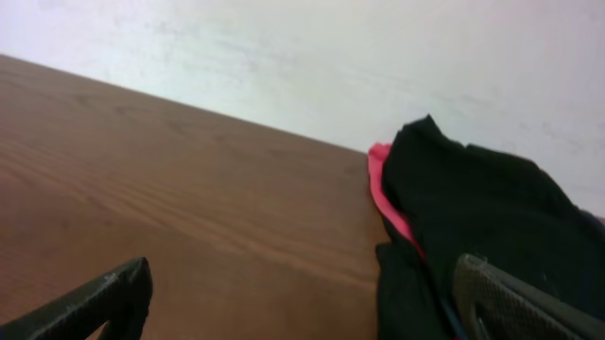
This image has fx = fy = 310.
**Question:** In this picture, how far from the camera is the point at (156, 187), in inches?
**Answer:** 15.5 inches.

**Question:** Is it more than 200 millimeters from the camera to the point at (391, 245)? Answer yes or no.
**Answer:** Yes.

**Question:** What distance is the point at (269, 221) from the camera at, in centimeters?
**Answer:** 38.2 centimeters.

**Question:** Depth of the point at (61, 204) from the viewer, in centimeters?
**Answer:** 33.5 centimeters.

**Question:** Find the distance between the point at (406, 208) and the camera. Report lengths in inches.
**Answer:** 16.3 inches.

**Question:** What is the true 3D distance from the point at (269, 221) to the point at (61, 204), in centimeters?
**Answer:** 23.2 centimeters.

